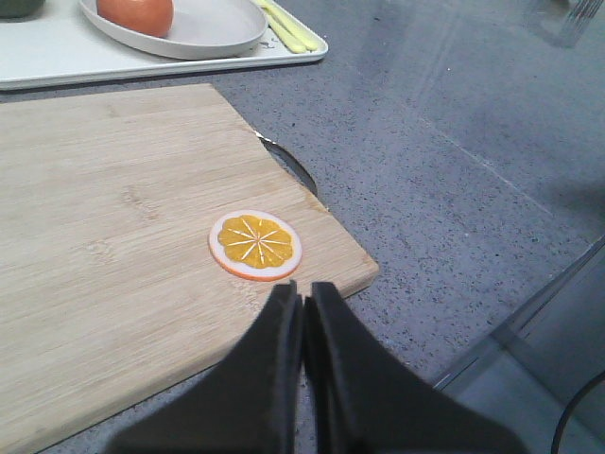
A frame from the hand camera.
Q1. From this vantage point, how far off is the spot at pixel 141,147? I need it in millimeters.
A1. 337 millimeters

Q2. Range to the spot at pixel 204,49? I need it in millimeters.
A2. 454 millimeters

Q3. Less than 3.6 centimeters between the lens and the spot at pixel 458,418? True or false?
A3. false

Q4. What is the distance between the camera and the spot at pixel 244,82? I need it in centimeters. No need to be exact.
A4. 48 centimeters

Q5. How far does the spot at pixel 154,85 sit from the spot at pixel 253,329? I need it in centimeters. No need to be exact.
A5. 38 centimeters

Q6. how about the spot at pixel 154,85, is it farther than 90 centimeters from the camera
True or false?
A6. false

